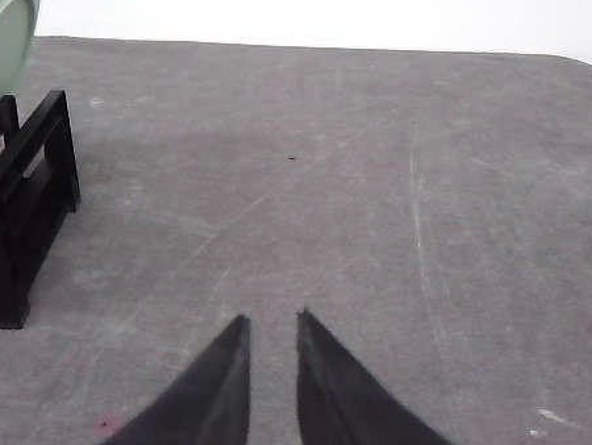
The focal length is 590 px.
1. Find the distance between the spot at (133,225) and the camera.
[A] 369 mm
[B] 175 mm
[A]
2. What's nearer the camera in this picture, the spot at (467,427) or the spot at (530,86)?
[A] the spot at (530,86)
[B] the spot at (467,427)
[B]
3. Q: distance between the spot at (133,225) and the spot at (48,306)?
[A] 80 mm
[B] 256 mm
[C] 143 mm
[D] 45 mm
[A]
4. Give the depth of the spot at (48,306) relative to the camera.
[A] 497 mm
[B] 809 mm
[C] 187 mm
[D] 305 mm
[D]
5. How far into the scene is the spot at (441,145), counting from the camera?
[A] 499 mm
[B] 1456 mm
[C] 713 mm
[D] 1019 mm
[A]
